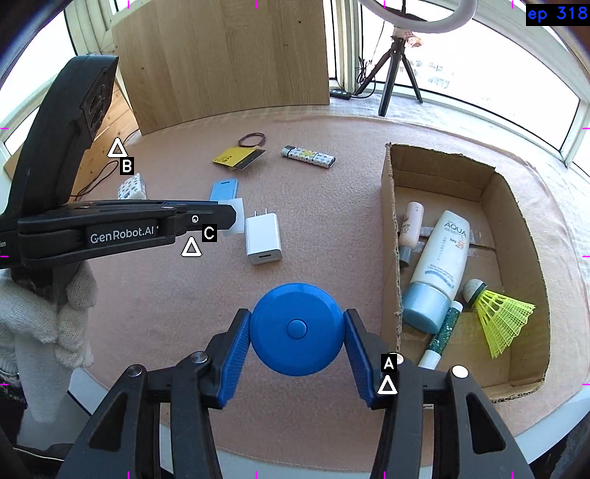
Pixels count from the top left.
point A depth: 6.6 centimeters
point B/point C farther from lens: Point B
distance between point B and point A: 82.7 centimeters
